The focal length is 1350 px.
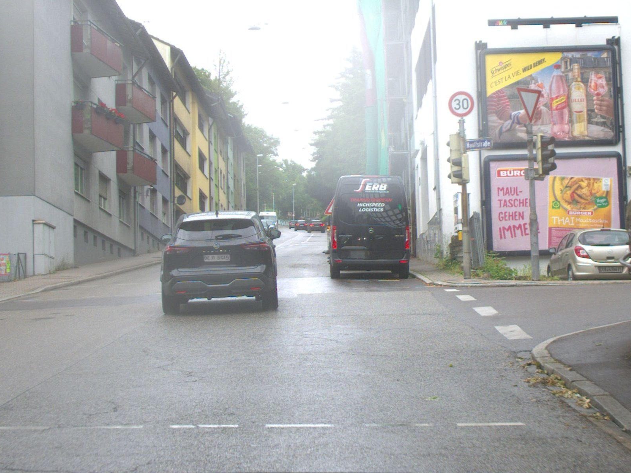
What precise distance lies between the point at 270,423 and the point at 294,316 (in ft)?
33.1

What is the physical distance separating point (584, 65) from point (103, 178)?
63.5 ft

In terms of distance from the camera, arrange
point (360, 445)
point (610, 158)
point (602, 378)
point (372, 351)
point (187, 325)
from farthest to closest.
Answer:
point (610, 158)
point (187, 325)
point (372, 351)
point (602, 378)
point (360, 445)

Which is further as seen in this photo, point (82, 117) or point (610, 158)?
point (82, 117)

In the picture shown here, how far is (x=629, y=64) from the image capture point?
1509 inches

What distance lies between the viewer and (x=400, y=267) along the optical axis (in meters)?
33.9

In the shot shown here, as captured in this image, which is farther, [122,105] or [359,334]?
[122,105]

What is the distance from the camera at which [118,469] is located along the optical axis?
836 centimetres

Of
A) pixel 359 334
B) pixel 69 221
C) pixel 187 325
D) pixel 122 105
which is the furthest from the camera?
pixel 122 105

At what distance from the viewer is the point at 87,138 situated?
46614 millimetres

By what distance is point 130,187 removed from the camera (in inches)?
2206

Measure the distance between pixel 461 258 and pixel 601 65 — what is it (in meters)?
7.58

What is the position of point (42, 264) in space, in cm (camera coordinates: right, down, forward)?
(-801, 81, 3960)

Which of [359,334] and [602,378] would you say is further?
[359,334]

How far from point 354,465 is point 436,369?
5491mm

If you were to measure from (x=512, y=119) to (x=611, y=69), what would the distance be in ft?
10.2

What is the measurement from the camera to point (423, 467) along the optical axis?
8.37 meters

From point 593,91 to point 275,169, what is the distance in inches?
791

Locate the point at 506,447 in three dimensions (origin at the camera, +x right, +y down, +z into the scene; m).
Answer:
(1.28, 1.40, 9.03)

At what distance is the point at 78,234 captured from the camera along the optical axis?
44.3 m

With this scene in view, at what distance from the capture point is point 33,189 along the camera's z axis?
3975cm

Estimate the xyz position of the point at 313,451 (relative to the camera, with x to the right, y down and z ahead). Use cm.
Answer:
(-1, 141, 895)

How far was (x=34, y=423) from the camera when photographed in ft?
34.3
